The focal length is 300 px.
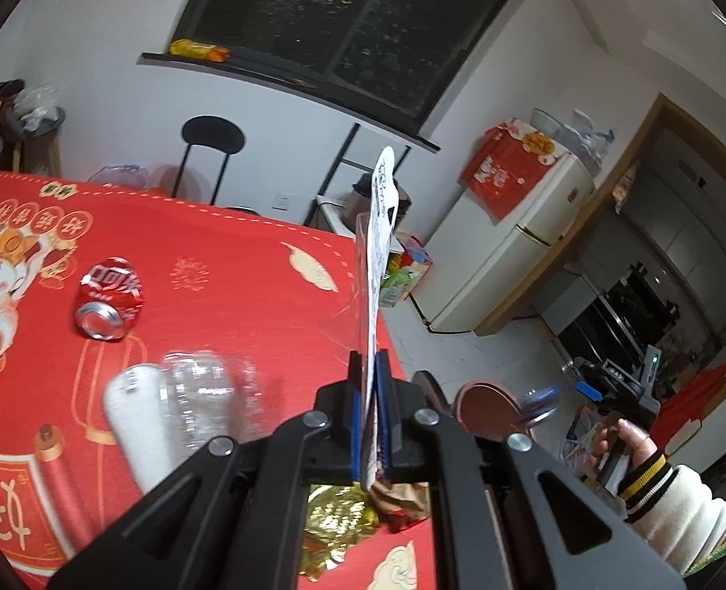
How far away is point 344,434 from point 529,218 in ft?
5.154

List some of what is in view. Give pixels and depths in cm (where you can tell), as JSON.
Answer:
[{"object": "blister card", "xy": [377, 247]}, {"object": "table", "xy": [230, 276], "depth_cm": 44.6}]

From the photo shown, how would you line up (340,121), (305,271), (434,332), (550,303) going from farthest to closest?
(550,303) > (434,332) > (340,121) > (305,271)

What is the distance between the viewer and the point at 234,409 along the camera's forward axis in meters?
0.261

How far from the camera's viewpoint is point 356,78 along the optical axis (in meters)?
1.210

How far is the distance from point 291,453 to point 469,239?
5.715 ft

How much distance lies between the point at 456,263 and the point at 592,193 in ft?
3.336

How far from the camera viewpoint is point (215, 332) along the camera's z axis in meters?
0.366

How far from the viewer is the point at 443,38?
112.7 cm

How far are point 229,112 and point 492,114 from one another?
1.462 m

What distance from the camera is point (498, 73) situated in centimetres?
122.1

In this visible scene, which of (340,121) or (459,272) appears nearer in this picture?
(340,121)

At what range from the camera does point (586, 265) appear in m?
2.857

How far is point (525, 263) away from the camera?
5.408 ft

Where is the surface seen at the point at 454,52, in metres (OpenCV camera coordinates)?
(0.511, -1.355, 1.210)

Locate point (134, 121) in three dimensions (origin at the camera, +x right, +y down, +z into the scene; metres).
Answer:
(-0.951, -0.709, 0.806)

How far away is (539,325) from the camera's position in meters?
2.942
